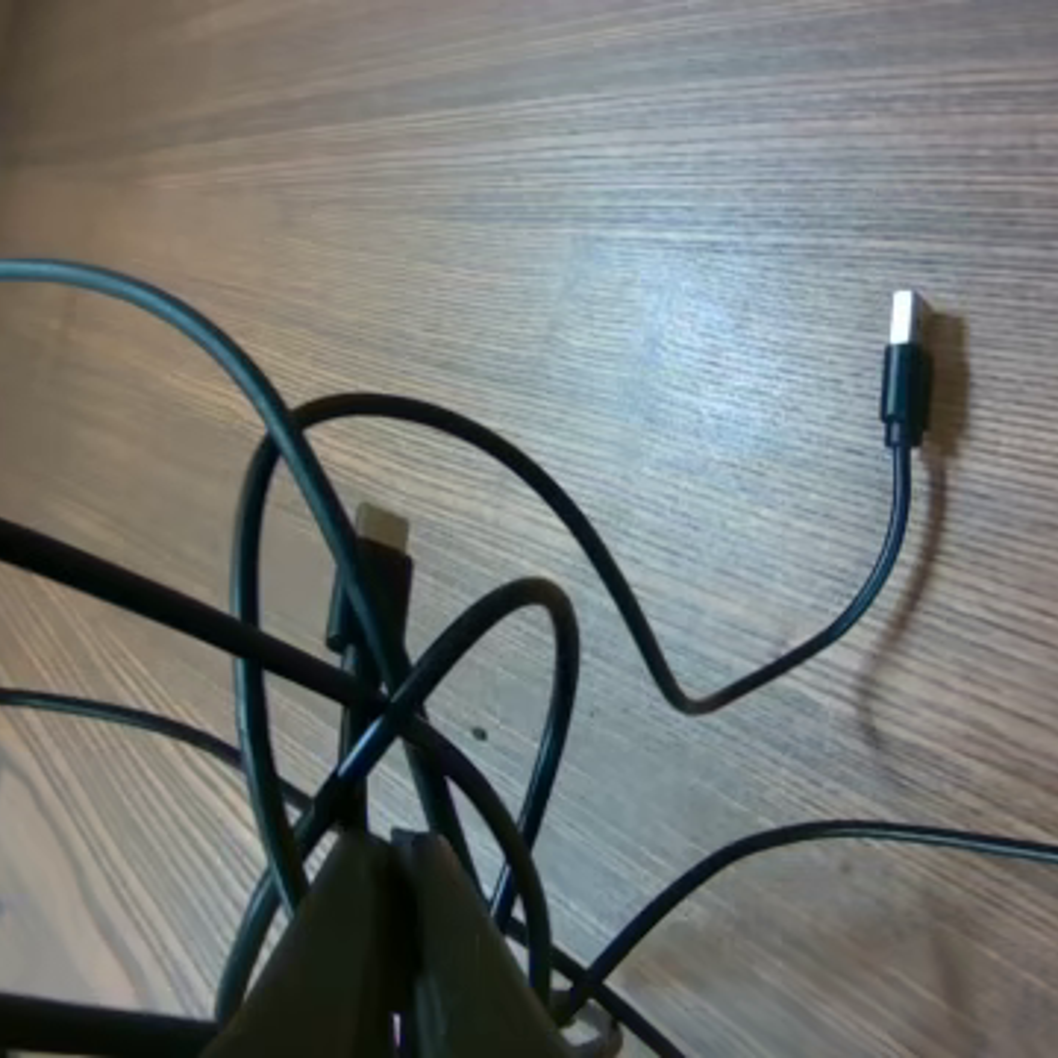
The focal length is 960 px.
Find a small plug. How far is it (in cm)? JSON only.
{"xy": [906, 357], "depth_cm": 21.0}
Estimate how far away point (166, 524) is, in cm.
45.2
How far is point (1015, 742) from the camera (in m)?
0.194
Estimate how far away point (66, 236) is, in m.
0.588
